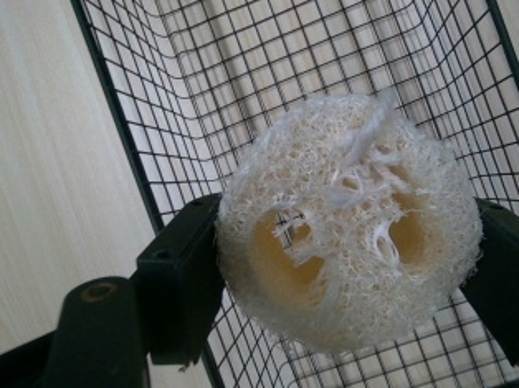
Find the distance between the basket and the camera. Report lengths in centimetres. Around 21.5 cm.
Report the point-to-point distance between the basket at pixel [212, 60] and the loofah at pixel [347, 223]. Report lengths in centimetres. Around 17.8 cm.
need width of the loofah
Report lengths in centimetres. Around 5.3 cm.
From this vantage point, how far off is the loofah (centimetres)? Around 7.2 cm.
